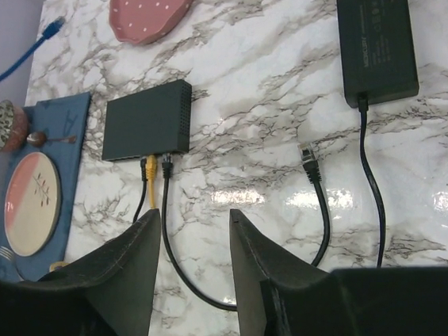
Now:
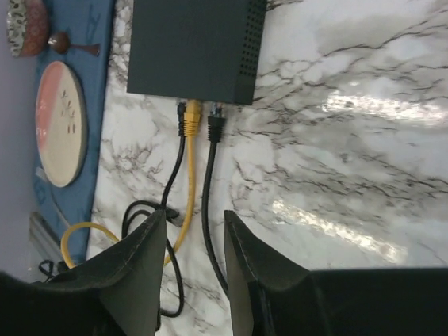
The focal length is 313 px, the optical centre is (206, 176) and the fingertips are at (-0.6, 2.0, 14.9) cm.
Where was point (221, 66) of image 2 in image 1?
[168, 131]
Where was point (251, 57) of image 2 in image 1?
[185, 125]
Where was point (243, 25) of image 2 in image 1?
[179, 108]
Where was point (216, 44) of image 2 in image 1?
[164, 120]
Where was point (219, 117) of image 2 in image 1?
[169, 162]
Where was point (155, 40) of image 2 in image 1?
[123, 123]
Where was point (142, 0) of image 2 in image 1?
[112, 103]
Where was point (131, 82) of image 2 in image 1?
[105, 152]
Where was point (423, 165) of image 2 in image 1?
[277, 161]
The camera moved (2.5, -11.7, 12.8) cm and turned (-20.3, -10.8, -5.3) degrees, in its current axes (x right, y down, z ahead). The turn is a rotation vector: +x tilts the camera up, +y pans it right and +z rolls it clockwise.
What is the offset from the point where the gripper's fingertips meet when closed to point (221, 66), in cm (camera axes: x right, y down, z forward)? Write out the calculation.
In image 1: (168, 131)
Lens distortion: small
With the camera's turn undone = (168, 131) rotated by (20.3, 10.8, 5.3) degrees = (237, 5)
Parallax in y = 5 - 66 = -61 px
Pixels from centre = 5 - 176 = -171 px
Depth = (focal length * move down - pixels from centre * move ahead) / parallax = (313 * (-11.7) - (-171) * 12.8) / (-61) = (-3662.1 - (-2188.8)) / (-61) = -1473.3 / (-61) = 24.2 cm
Right of the camera = (x - centre x) * depth / focal length = (221 - 206) * 24.2 / 313 = 1.2 cm
Down from the camera = (y - centre y) * depth / focal length = (66 - 176) * 24.2 / 313 = -8.5 cm
Offset = (right, down, depth) - fingertips = (1.2, -8.5, 24.2) - (-0.6, 2.0, 14.9) = (1.8, -10.5, 9.3) cm
Would the fingertips close on that exact spot? no
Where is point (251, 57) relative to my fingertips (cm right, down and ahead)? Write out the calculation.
In image 1: (185, 125)
Lens distortion: small
With the camera's turn undone = (185, 125) rotated by (20.3, 10.8, 5.3) degrees = (257, -2)
Parallax in y = -2 - 57 = -59 px
Pixels from centre = -2 - 176 = -178 px
Depth = (focal length * move down - pixels from centre * move ahead) / parallax = (313 * (-11.7) - (-178) * 12.8) / (-59) = (-3662.1 - (-2278.4)) / (-59) = -1383.7 / (-59) = 23.5 cm
Right of the camera = (x - centre x) * depth / focal length = (251 - 206) * 23.5 / 313 = 3.4 cm
Down from the camera = (y - centre y) * depth / focal length = (57 - 176) * 23.5 / 313 = -8.9 cm
Offset = (right, down, depth) - fingertips = (3.4, -8.9, 23.5) - (-0.6, 2.0, 14.9) = (4.0, -10.9, 8.6) cm
Would the fingertips close on that exact spot? no
